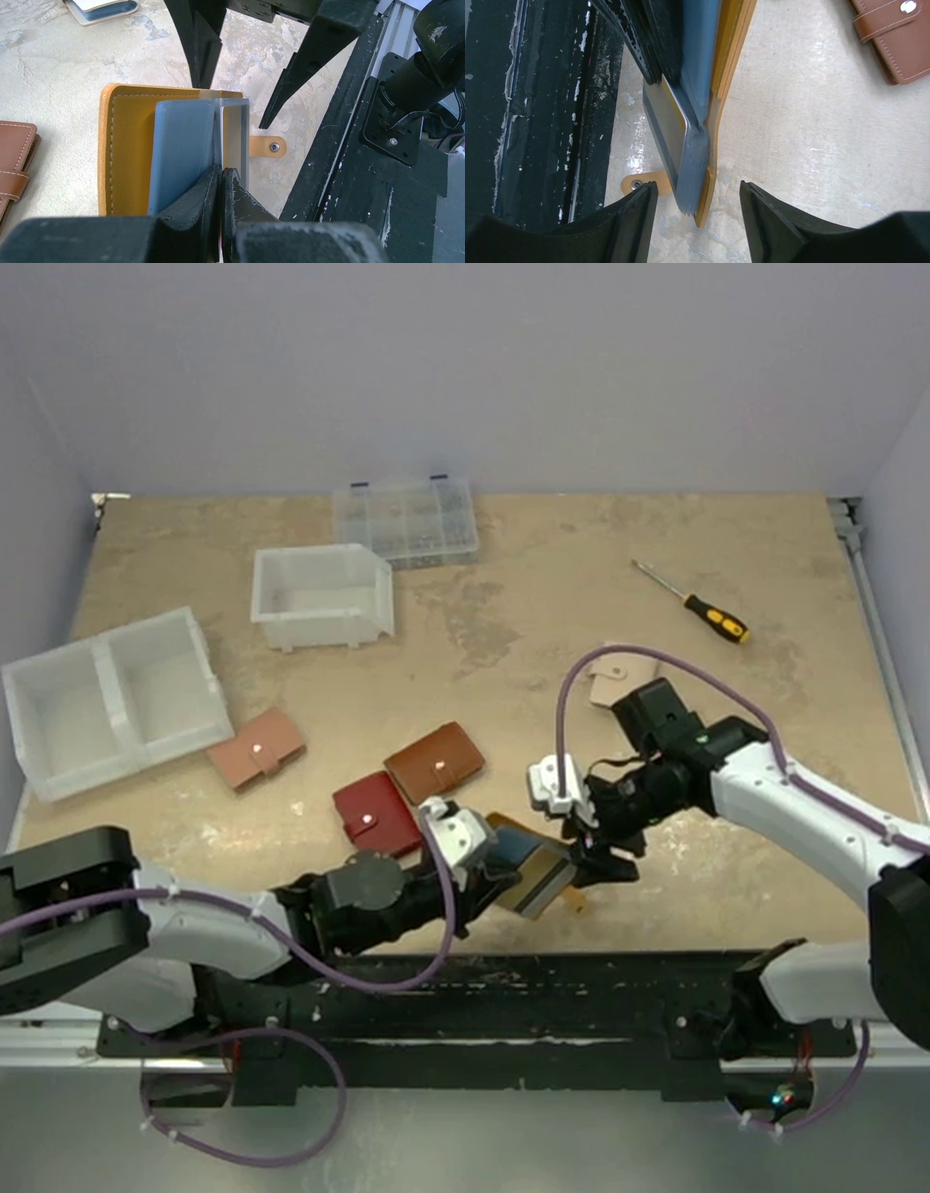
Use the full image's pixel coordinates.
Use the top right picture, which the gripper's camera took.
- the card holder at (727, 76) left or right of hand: Right
